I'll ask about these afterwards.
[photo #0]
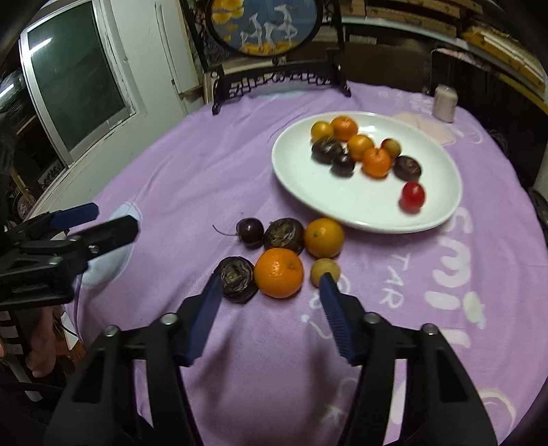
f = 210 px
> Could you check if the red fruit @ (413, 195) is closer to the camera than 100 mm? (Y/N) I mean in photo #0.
N
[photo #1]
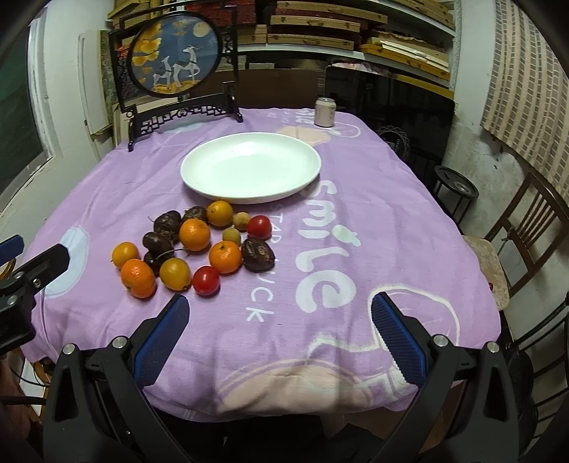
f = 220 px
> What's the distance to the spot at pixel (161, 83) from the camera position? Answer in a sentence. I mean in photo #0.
Looking through the camera, the spot at pixel (161, 83) is about 1042 mm away.
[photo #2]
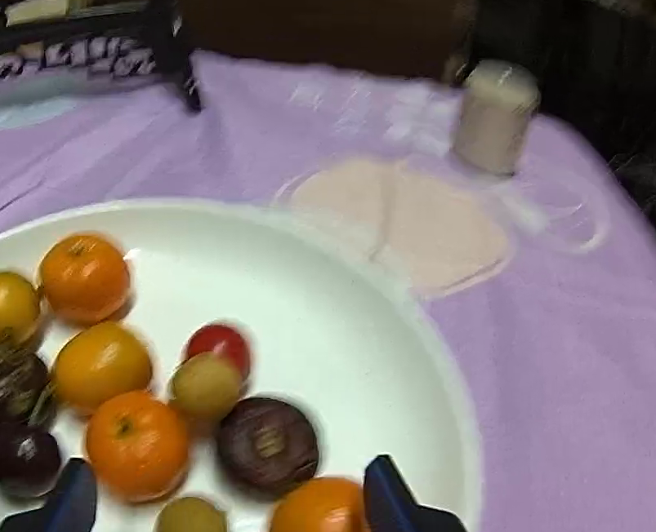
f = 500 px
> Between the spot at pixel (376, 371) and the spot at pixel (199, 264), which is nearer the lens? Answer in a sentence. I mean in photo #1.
Between the spot at pixel (199, 264) and the spot at pixel (376, 371), the one more in the foreground is the spot at pixel (376, 371).
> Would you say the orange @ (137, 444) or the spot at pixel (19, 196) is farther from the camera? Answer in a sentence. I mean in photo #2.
Comparing the orange @ (137, 444) with the spot at pixel (19, 196), the object at greater depth is the spot at pixel (19, 196).
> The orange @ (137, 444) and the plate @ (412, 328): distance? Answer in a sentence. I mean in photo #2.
The actual distance between the orange @ (137, 444) and the plate @ (412, 328) is close to 122 mm.
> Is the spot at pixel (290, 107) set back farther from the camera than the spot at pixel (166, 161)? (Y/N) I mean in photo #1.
Y
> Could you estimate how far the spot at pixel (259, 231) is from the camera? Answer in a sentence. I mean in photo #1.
The image puts the spot at pixel (259, 231) at a depth of 271 mm.
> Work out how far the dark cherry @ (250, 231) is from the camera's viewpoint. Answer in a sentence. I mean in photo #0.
The distance from the camera to the dark cherry @ (250, 231) is 199 mm.
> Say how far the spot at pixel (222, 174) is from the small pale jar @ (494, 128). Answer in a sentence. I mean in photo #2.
The distance of the spot at pixel (222, 174) from the small pale jar @ (494, 128) is about 228 mm.
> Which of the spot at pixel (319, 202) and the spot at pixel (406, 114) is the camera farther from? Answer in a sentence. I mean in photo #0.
Of the spot at pixel (319, 202) and the spot at pixel (406, 114), the one farther from the camera is the spot at pixel (406, 114).
